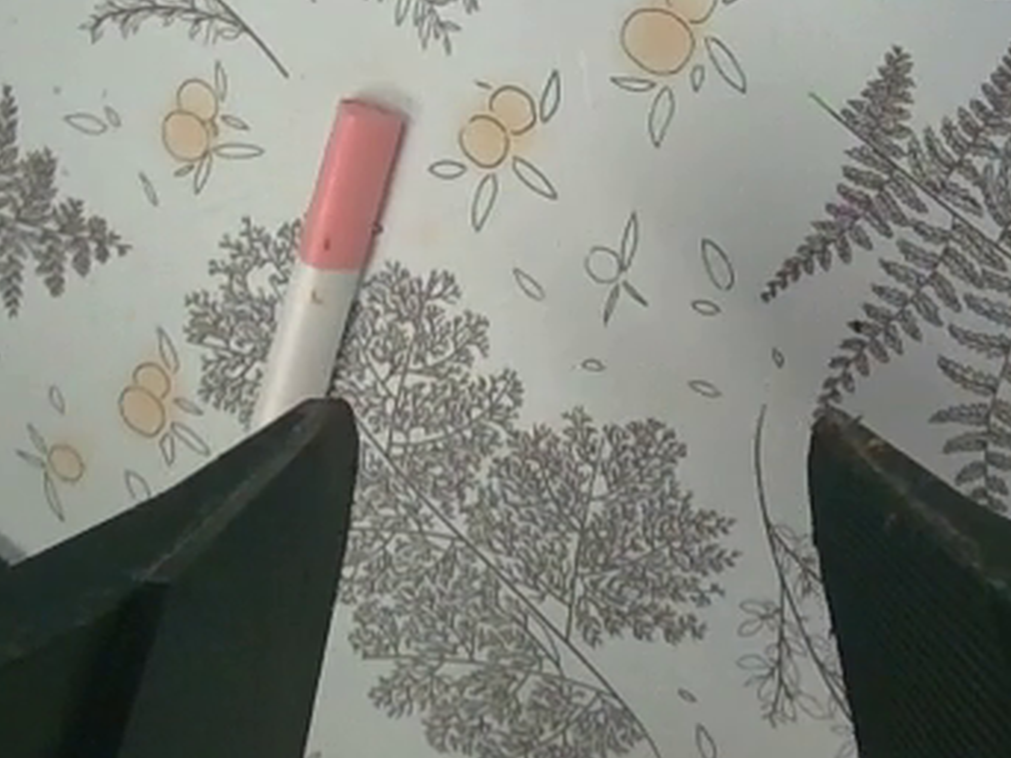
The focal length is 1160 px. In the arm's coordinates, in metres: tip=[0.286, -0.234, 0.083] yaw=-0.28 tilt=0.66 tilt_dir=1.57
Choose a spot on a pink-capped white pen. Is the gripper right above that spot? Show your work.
Pink-capped white pen: at (366, 134)
Where the gripper would land: (655, 295)
Gap right in the image: about -0.053 m
Gap up in the image: about 0.028 m
Image right, in the arm's axes = (cos(yaw), sin(yaw)) = (cos(-0.28), sin(-0.28)) = (0.961, -0.276)
Image up, in the arm's axes = (-sin(yaw), cos(yaw)) = (0.276, 0.961)
Move = gap right * image right + gap up * image up = -0.053 * (0.961, -0.276) + 0.028 * (0.276, 0.961) = (-0.043, 0.042) m
Target = tip + move = (0.286, -0.234) + (-0.043, 0.042) = (0.243, -0.192) m
Length of the move = sqrt((-0.043)^2 + 0.042^2) = 0.060 m
Lined up (within 0.02 m)? 0.060 >= 0.02, so no
